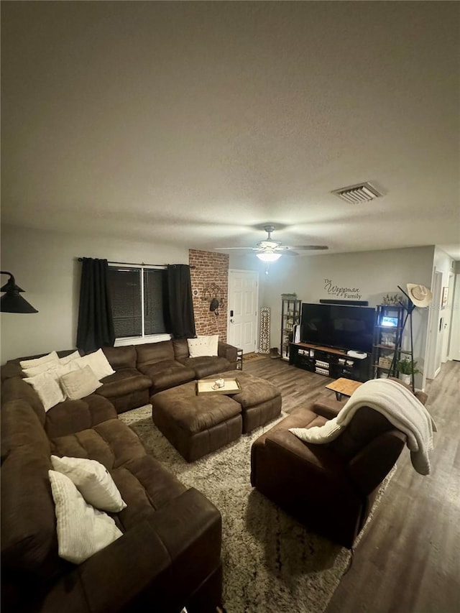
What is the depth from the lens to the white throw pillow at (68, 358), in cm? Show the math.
Edges: (60, 362), (79, 353)
Real size parallel to the image plane: about 28.8 cm
Size in pixels = sqrt((79 - 60)^2 + (362 - 353)^2) = 21 px
Focal length: about 250 px
Distance from the camera = focal length * real size / size in pixels = 250 * 28.8 / 21 = 342.9 cm
